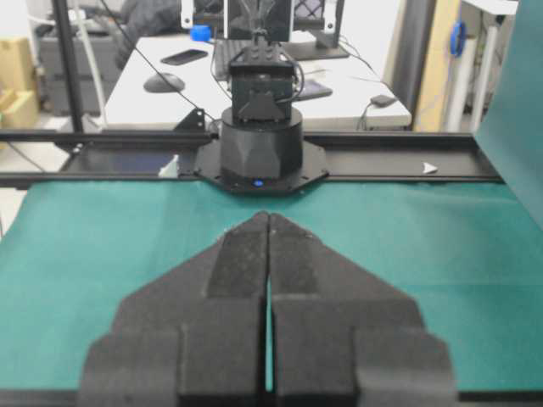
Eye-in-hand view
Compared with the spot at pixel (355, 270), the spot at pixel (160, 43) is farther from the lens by 1574 mm.
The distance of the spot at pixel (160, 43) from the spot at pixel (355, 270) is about 1694 mm.
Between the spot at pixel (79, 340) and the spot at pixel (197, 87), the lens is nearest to the spot at pixel (79, 340).
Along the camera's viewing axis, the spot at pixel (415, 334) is 84 mm out.
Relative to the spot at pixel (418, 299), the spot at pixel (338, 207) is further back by 178 mm.
